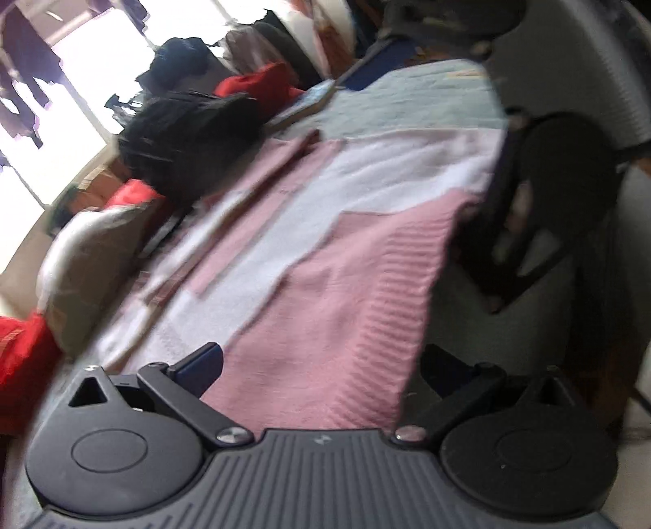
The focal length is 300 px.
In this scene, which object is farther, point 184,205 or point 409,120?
point 184,205

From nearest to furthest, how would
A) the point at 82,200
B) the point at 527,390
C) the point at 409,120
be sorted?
the point at 527,390, the point at 409,120, the point at 82,200

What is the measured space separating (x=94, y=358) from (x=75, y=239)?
39.7cm

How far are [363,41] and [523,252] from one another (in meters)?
1.429

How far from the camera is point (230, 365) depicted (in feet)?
0.688

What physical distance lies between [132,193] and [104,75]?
6.595 feet

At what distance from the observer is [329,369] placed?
170mm

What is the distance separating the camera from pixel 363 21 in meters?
0.984

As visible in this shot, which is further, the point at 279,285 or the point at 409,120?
the point at 409,120

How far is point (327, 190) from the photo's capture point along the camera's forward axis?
0.319 m

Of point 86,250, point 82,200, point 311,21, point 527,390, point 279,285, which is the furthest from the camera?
point 311,21

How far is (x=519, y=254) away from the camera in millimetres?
98

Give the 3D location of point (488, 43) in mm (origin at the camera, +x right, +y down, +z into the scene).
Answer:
(73, -102, 89)

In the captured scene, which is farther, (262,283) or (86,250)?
(86,250)

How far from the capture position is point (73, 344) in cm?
52.3

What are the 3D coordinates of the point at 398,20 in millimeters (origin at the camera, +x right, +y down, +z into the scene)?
(41, -138, 117)

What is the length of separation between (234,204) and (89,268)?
47.3 centimetres

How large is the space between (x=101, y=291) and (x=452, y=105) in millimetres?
787

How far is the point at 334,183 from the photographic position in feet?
1.055

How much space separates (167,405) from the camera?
70mm

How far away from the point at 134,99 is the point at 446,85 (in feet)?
6.344

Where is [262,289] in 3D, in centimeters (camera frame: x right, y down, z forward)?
(-5.1, 1.2, 25.4)

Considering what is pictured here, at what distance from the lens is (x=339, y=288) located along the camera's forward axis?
0.204 metres
